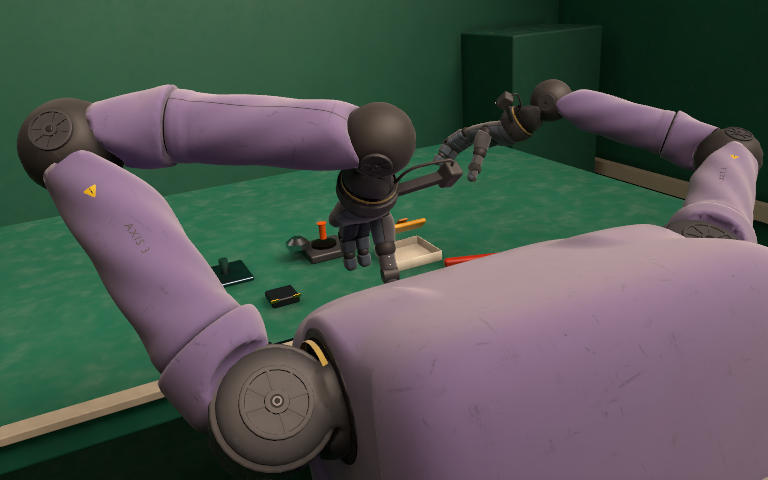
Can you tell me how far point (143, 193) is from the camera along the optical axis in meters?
0.565

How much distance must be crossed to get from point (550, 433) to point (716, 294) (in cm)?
18.7

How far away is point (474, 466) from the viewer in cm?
40.3

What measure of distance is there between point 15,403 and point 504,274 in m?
0.710

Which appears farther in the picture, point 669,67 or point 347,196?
point 669,67

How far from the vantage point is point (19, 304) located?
3.862 feet

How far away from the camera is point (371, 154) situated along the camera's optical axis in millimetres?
575

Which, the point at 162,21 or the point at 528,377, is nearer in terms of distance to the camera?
the point at 528,377

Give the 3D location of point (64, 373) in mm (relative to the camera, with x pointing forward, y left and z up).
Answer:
(941, 474, -198)

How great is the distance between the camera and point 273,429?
1.614 ft

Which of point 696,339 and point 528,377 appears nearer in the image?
point 528,377

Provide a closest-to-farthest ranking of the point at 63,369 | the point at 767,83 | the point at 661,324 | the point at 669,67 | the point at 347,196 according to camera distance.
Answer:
the point at 661,324, the point at 347,196, the point at 63,369, the point at 767,83, the point at 669,67

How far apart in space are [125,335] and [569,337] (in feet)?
2.677

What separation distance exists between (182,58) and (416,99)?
1.049 meters

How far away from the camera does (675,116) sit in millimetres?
993

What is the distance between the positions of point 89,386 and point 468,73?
7.886 ft

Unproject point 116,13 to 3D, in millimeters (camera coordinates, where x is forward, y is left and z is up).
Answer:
(2299, 970, 821)

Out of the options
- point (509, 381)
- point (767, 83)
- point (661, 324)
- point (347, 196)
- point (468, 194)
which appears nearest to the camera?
point (509, 381)

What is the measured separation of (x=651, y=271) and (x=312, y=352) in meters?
0.302

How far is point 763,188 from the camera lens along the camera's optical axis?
7.750 feet

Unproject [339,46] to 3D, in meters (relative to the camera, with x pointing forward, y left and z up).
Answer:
(2.697, 0.189, 0.823)

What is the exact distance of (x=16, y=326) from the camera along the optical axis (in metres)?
1.095

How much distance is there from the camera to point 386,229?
70.1 cm
